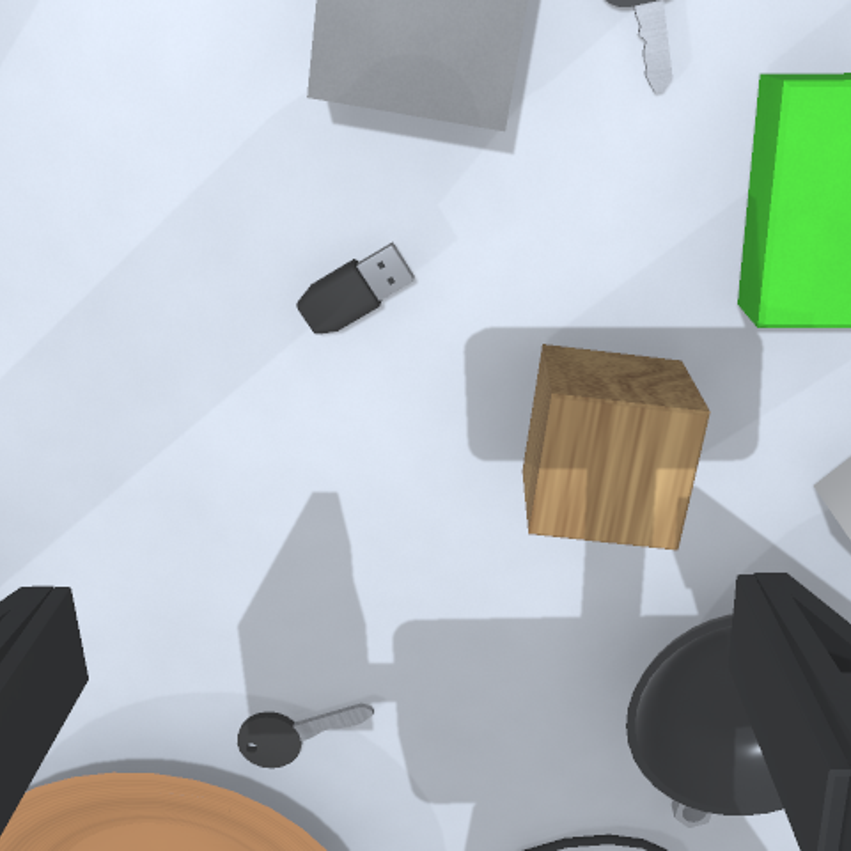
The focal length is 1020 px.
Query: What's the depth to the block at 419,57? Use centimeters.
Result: 24.6 cm
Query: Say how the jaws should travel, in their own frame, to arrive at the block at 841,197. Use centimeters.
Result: right 10.5 cm, then up 3.4 cm, then forward 14.5 cm
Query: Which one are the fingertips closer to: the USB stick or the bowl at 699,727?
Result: the USB stick
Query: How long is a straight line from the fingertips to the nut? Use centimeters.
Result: 27.4 cm
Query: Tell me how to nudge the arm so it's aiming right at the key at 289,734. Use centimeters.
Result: left 5.5 cm, then down 15.8 cm
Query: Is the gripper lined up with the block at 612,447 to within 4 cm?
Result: no
